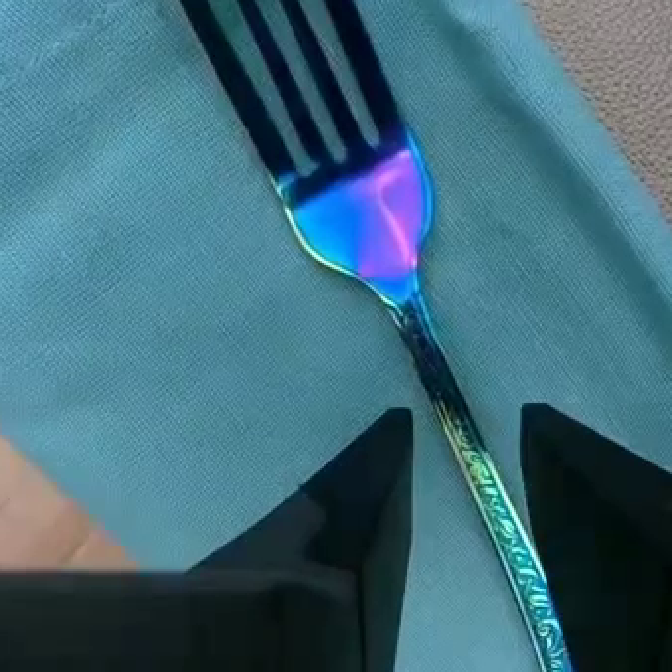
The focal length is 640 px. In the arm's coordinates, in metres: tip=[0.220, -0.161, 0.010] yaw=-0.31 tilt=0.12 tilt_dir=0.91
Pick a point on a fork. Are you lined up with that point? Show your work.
Fork: pixel (354, 198)
Going straight down, the gripper lands at: (460, 404)
Gap right in the image ≈ -0.019 m
Gap up in the image ≈ 0.039 m
Image right, in the arm's axes = (cos(yaw), sin(yaw)) = (cos(-0.31), sin(-0.31)) = (0.952, -0.305)
Image up, in the arm's axes = (-sin(yaw), cos(yaw)) = (0.305, 0.952)
Move = gap right × image right + gap up × image up = -0.019 × (0.952, -0.305) + 0.039 × (0.305, 0.952) = (-0.006, 0.043) m
Goal = tip + move = (0.220, -0.161) + (-0.006, 0.043) = (0.214, -0.118) m
Distance to move = √((-0.006)² + 0.043²) = 0.043 m
Lined up (within 0.02 m)? 0.043 ≥ 0.02, so no
